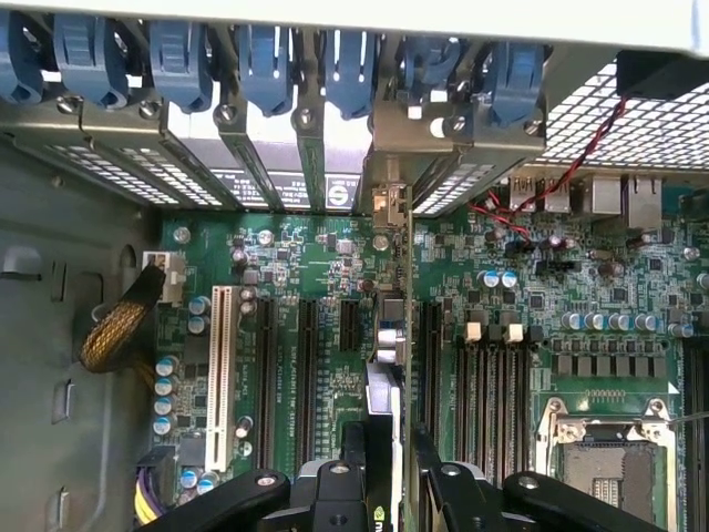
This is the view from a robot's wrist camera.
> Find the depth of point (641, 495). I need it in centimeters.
22.4
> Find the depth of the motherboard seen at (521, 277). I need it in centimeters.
22.8
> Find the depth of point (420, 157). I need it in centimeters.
12.5
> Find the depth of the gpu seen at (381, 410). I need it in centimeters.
12.2
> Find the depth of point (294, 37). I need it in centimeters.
10.2
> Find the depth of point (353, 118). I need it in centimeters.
11.2
